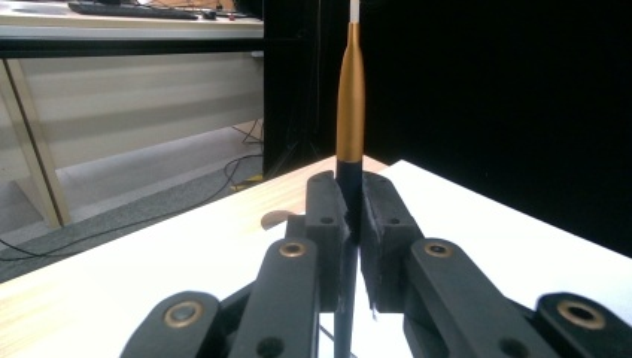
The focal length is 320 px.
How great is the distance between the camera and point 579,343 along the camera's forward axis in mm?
49

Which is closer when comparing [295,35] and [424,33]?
[424,33]

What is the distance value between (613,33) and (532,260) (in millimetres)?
795

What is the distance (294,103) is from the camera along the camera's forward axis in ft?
4.710

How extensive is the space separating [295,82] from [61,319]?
1254mm

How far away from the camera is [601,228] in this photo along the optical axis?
925 mm

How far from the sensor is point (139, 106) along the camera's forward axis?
1306 millimetres

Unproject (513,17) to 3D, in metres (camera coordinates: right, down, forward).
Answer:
(0.564, -0.464, 0.919)

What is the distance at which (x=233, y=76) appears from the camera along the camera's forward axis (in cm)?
159.6

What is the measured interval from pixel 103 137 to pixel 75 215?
1.203 ft

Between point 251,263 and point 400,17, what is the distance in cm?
115.4

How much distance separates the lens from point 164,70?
1.327 meters

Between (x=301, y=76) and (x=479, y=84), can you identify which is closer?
(x=479, y=84)

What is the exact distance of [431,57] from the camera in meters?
1.128

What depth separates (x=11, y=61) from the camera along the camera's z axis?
955 mm

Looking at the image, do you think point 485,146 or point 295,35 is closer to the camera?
point 485,146

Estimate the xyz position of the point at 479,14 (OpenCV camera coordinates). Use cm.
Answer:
(49.7, -50.5, 98.3)
